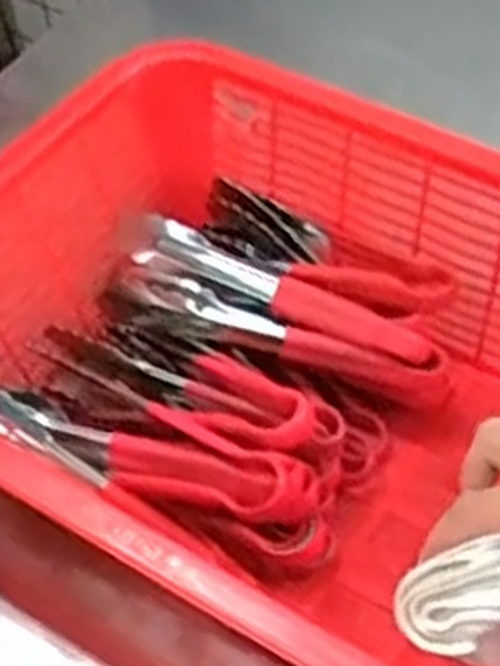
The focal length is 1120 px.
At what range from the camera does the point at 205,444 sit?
2.240ft

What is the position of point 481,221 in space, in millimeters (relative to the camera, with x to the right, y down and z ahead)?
(155, -75, 748)

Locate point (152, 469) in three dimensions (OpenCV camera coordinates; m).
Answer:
(-0.059, 0.084, 0.689)

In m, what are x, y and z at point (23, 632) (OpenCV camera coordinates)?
(-0.146, 0.195, 0.732)

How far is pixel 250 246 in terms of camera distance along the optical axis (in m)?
0.861

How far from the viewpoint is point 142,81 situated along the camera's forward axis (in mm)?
805

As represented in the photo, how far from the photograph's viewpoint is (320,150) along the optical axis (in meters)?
0.795

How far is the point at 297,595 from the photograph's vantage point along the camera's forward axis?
71.7 centimetres

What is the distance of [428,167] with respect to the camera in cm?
74.9

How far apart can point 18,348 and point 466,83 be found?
0.556 meters

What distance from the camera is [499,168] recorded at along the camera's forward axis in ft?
2.361

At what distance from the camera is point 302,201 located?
2.705ft

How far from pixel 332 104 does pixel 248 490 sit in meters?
0.276

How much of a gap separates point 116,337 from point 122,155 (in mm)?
132

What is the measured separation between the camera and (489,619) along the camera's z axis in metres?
0.491

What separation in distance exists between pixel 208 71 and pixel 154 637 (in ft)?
1.284

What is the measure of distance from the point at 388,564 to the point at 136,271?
0.884ft
